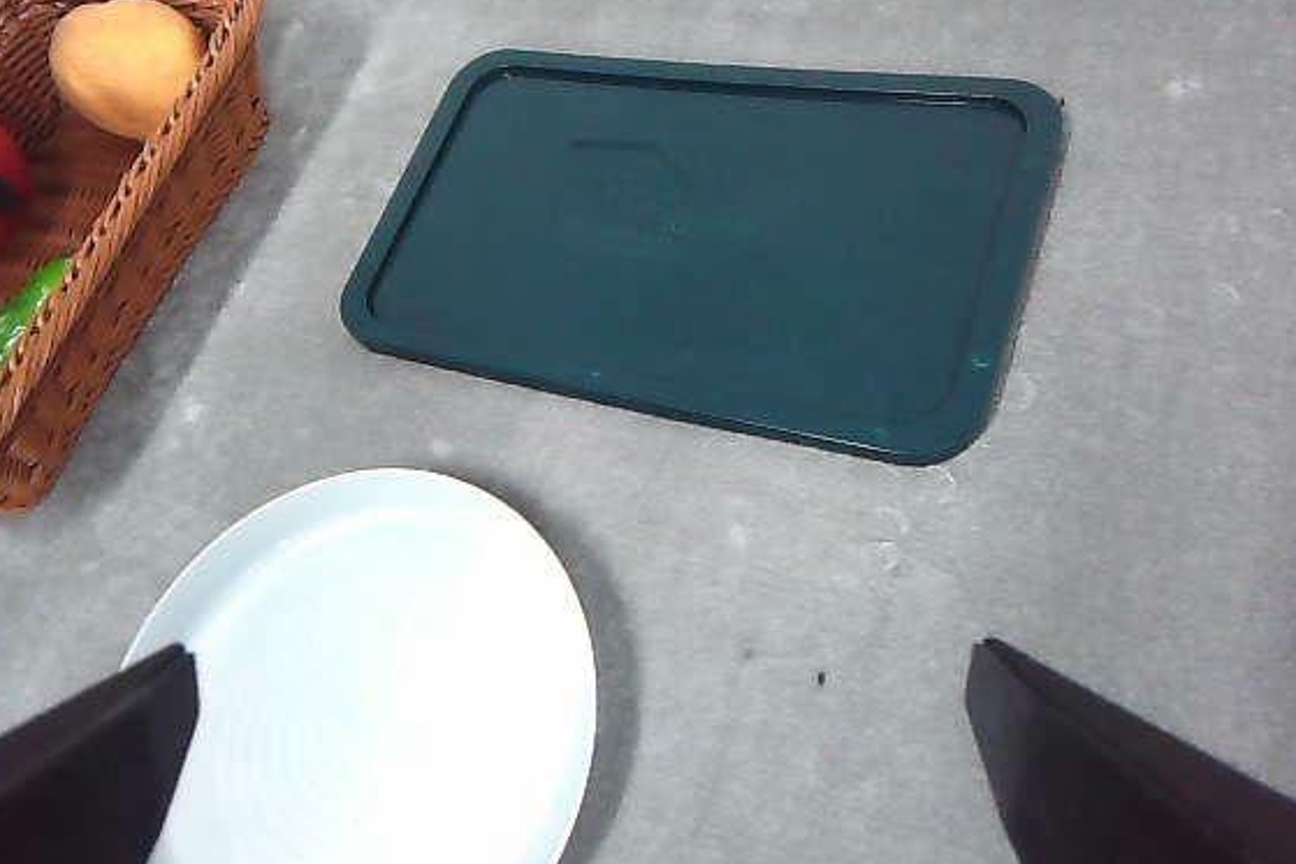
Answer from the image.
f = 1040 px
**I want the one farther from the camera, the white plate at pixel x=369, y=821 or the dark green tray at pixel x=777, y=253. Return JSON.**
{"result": "dark green tray"}

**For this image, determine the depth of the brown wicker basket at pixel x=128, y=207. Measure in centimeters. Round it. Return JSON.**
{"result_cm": 43}

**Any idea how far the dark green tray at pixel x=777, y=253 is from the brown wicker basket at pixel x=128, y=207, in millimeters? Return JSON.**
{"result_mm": 264}

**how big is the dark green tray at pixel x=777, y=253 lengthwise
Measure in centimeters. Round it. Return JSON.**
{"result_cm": 26}

